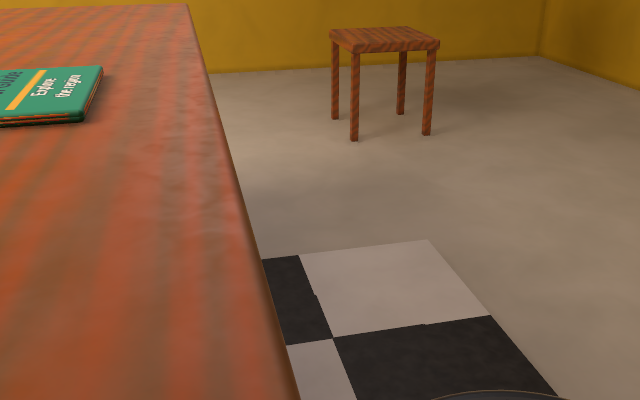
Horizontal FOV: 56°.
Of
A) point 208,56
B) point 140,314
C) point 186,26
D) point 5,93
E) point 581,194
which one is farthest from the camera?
point 208,56

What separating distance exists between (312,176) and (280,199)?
26.5 centimetres

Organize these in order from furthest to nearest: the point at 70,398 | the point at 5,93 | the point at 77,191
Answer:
the point at 5,93, the point at 77,191, the point at 70,398

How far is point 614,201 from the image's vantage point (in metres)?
2.31

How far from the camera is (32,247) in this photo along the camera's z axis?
43.4 cm

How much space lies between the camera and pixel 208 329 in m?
0.34

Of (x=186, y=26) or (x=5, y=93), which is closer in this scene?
(x=5, y=93)

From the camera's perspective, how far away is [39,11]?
165.0cm

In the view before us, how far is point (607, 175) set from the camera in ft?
8.36

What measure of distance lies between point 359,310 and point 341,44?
165.1 cm

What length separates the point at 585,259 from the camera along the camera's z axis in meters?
1.91

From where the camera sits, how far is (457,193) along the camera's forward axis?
7.822ft

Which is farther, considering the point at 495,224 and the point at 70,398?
the point at 495,224

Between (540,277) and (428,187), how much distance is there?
28.51 inches

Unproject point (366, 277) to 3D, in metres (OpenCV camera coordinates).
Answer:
(0.139, 0.232, 1.798)

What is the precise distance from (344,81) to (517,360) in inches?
115.31

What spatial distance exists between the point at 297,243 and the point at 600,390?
39.61 inches

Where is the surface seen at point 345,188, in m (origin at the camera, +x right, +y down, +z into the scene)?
(0.104, -0.047, 2.435)

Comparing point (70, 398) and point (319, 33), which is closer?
point (70, 398)

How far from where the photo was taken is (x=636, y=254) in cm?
193.7

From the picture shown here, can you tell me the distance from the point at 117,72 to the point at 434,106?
2782mm

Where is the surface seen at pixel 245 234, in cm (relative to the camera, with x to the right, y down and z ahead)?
(-5.6, 2.6, 45.3)

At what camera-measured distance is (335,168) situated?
8.648 ft
